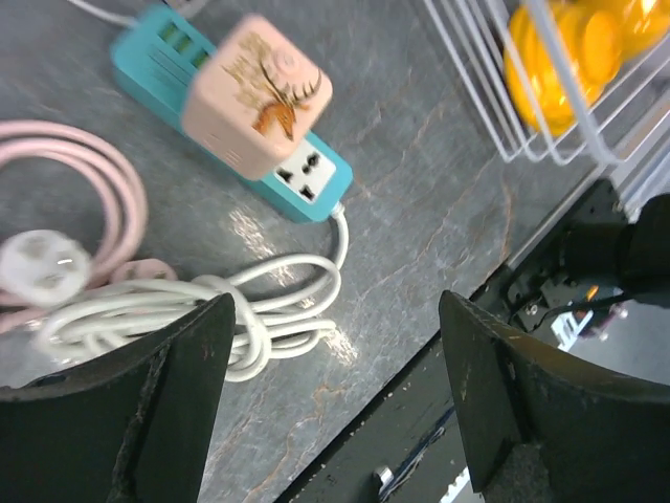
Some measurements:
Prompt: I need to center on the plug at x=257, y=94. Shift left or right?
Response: left

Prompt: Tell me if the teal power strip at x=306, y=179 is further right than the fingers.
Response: no

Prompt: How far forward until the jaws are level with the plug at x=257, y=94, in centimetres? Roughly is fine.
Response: 10 centimetres

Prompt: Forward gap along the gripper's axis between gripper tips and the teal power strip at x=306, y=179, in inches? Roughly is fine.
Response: 5 inches

